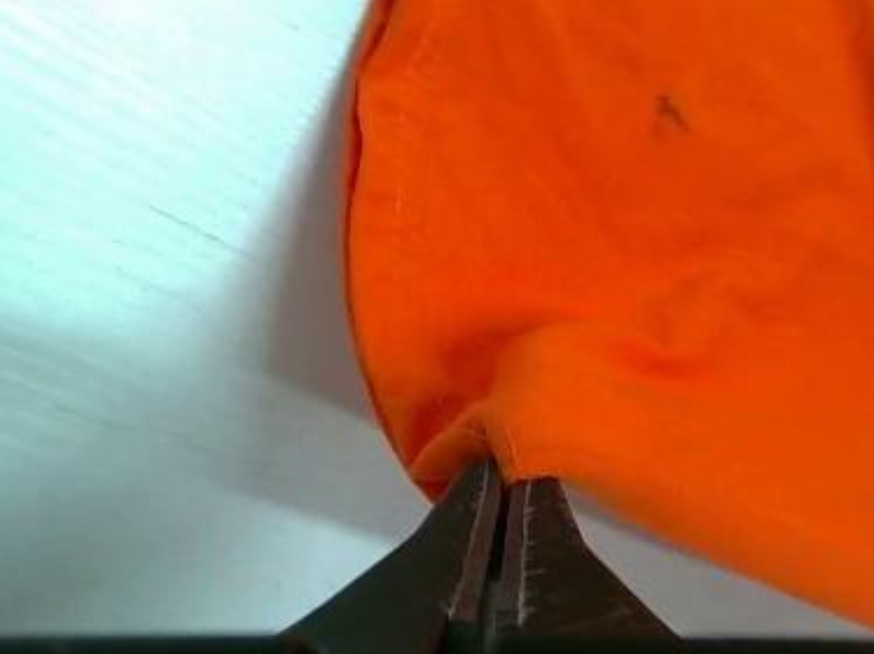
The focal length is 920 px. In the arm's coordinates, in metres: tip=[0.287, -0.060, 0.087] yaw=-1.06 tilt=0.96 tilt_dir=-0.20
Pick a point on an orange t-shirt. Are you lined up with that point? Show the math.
Orange t-shirt: pixel (791, 150)
Going straight down, the gripper lands at: (284, 402)
Gap right in the picture ≈ 0.171 m
Gap up in the picture ≈ 0.058 m
Picture right, in the arm's axes = (cos(yaw), sin(yaw)) = (cos(-1.06), sin(-1.06)) = (0.489, -0.872)
Picture up, in the arm's axes = (-sin(yaw), cos(yaw)) = (0.872, 0.489)
Move = gap right × picture right + gap up × picture up = 0.171 × (0.489, -0.872) + 0.058 × (0.872, 0.489) = (0.134, -0.121) m
Goal = tip + move = (0.287, -0.060) + (0.134, -0.121) = (0.421, -0.181) m
Length of the move = √(0.134² + (-0.121)²) = 0.181 m
Lined up (within 0.02 m)? 0.181 ≥ 0.02, so no
